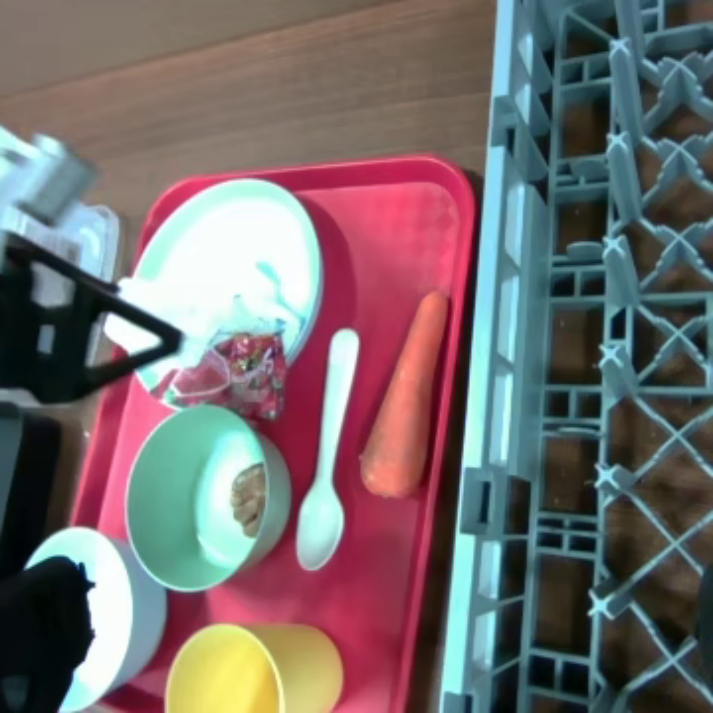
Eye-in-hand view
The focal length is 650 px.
Prompt: Left of the end effector or right of it, where's the small yellow cup? Answer in a sentence.
Response: To reach the small yellow cup, the hand has to go left.

Prompt: Tell me whether the bowl located at (191, 543) sits left of the fingers. Yes or no?
Response: Yes

Prompt: how far do I still have to push forward to be even with the bowl located at (191, 543)
Give it in inches. Answer in a sentence.
Response: Along where the gripper points, the separation between its tips and the bowl located at (191, 543) is 11.1 inches.

